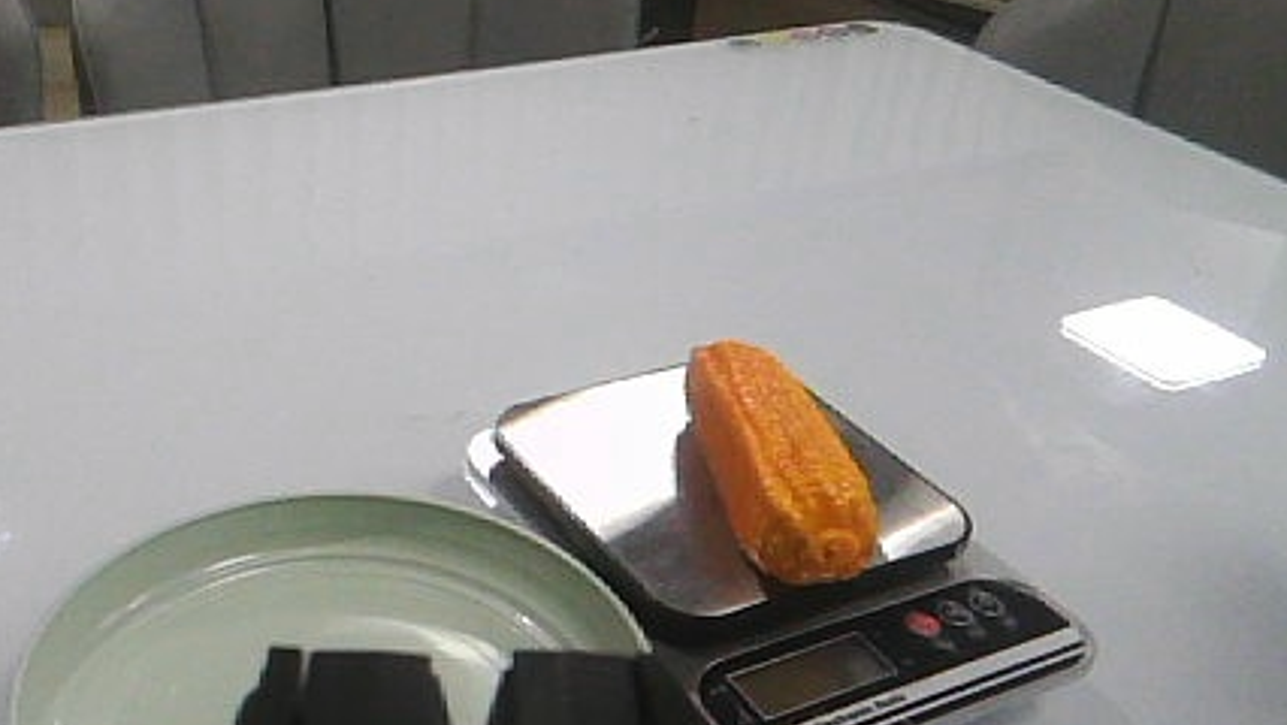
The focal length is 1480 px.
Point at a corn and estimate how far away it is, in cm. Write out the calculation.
Position in the image: (790, 484)
Edge pixels: (717, 487), (839, 434)
Span in the image = √((839 - 717)² + (487 - 434)²) = 133 px
Physical span ≈ 4.6 cm
Distance = focal length × physical span / span in the image = 1480 × 4.6 / 133 = 51.2 cm
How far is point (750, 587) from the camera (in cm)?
49.4
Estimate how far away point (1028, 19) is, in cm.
112.4
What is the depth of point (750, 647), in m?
0.488
